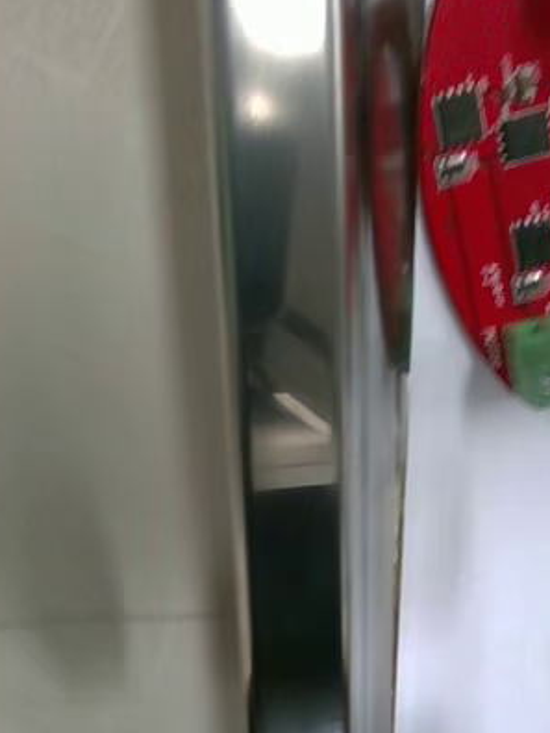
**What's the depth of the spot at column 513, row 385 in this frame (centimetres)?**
~10.4 centimetres

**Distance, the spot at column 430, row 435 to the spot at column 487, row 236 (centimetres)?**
~3.0 centimetres

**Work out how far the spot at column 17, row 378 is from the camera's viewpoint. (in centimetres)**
~10.0 centimetres

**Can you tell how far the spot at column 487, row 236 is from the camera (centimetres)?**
~10.1 centimetres

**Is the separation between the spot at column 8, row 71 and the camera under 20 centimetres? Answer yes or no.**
Yes

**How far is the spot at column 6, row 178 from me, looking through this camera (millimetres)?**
~94 millimetres

